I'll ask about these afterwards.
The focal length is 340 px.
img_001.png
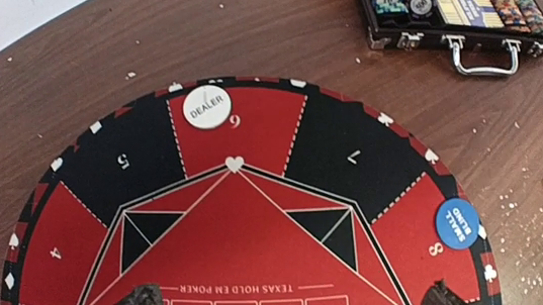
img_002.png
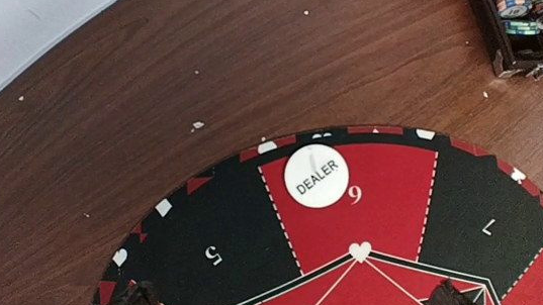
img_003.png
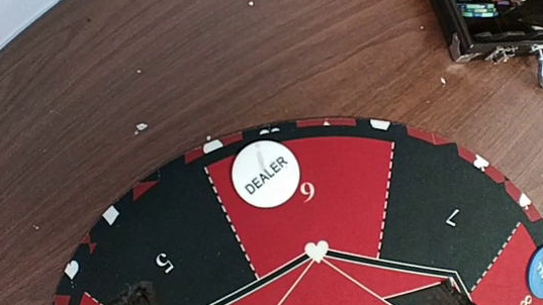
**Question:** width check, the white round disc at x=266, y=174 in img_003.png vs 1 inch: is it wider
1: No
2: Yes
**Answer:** 2

